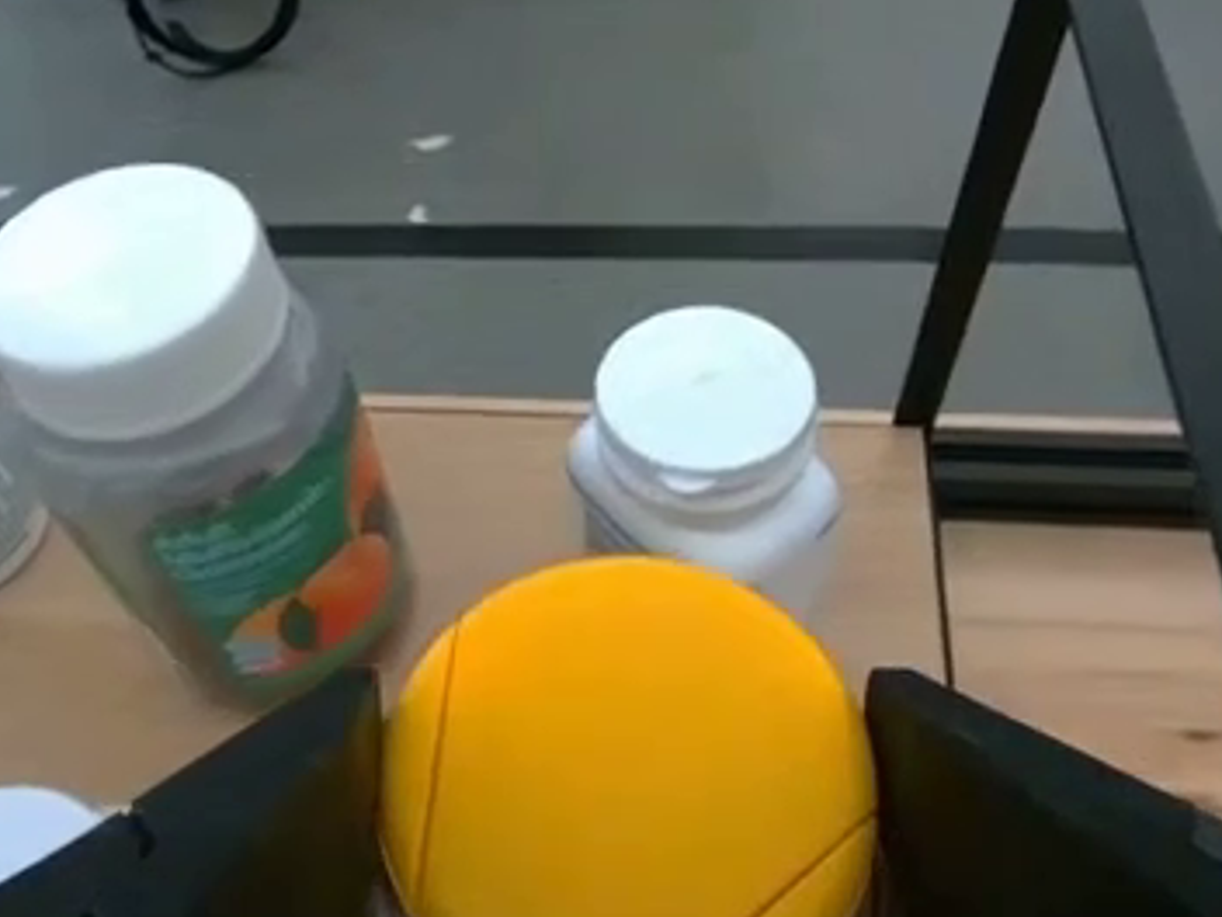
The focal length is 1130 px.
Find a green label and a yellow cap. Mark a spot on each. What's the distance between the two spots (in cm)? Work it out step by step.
Green label: at (262, 547), depth ~ 21.1 cm
Yellow cap: at (623, 793), depth ~ 9.4 cm
Offset across the image ~ 6.0 cm
Depth offset = 21.1 - 9.4 = 11.7 cm
Straight-line distance = sqrt(offset across the image**2 + depth offset**2) = sqrt(6.0**2 + 11.7**2) = 13.1 cm
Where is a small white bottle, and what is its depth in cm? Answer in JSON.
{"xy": [709, 439], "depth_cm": 19.4}
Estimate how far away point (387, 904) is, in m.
0.10
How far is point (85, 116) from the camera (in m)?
1.95
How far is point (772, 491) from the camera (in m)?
0.20
